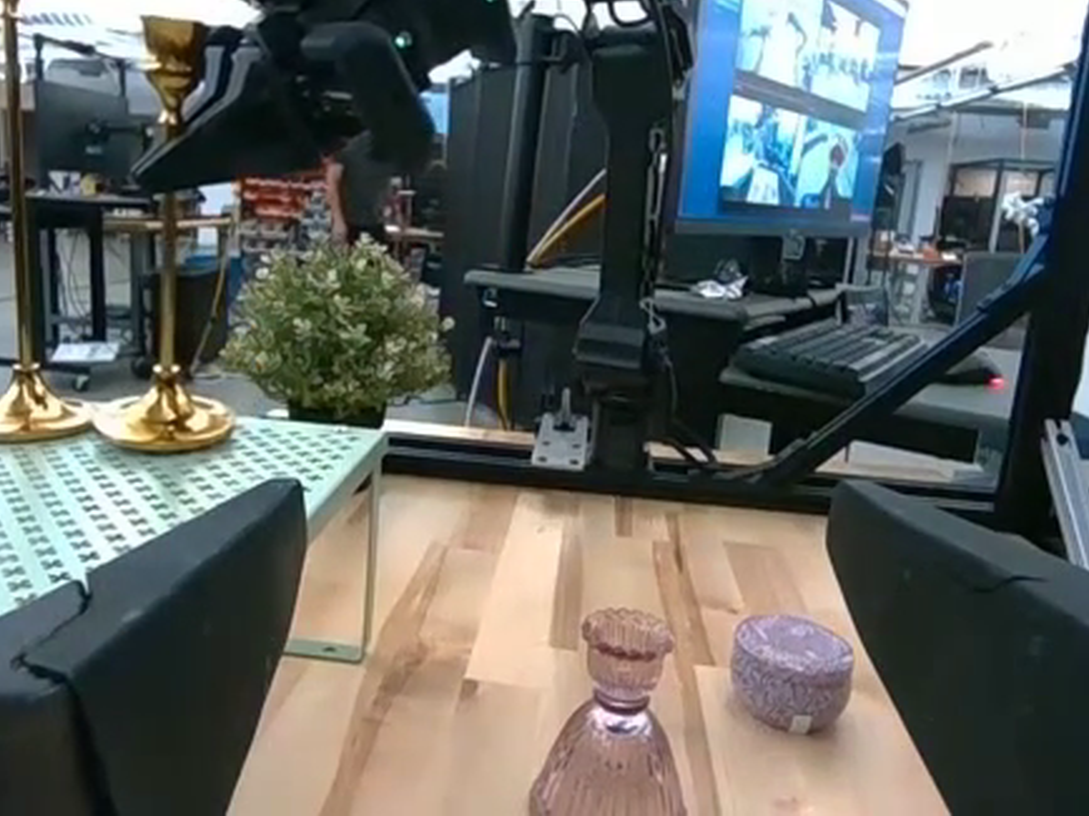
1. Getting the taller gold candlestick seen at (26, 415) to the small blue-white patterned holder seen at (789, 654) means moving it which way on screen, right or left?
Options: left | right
right
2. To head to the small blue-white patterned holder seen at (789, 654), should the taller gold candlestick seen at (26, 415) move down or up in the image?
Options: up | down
down
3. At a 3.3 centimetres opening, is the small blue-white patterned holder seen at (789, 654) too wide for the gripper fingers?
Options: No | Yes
Yes
